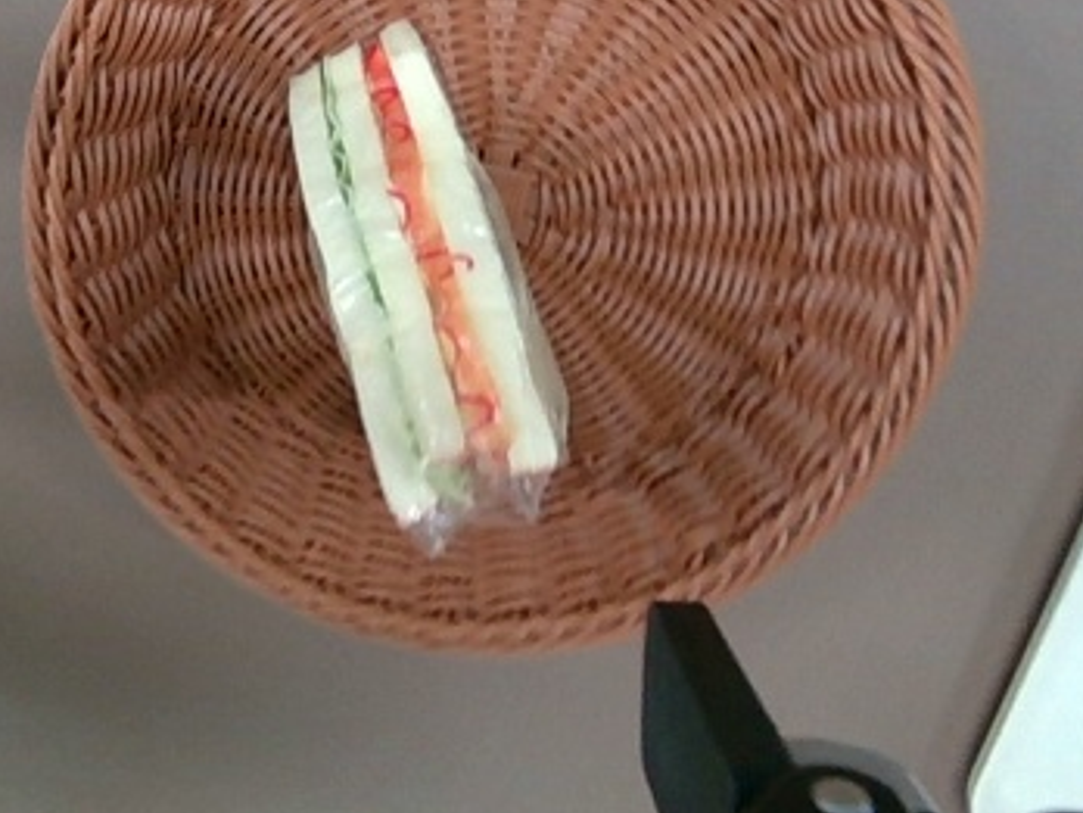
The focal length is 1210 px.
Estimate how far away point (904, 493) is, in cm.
44.4
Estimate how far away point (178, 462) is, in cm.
40.4
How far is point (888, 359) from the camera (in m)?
0.376
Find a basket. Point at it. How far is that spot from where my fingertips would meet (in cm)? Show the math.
Where the fingertips would meet: at (298, 618), depth: about 16.3 cm
Basket: at (686, 29), depth: about 38.9 cm
Ahead = object depth - fingertip depth = 38.9 - 16.3 = 22.6 cm
Right of the fingertips: about 10.8 cm
Down from the fingertips: about -11.7 cm
Total distance = sqrt(ahead^2 + right^2 + down^2) = sqrt(22.6^2 + 10.8^2 + (-11.7)^2) = 27.6 cm
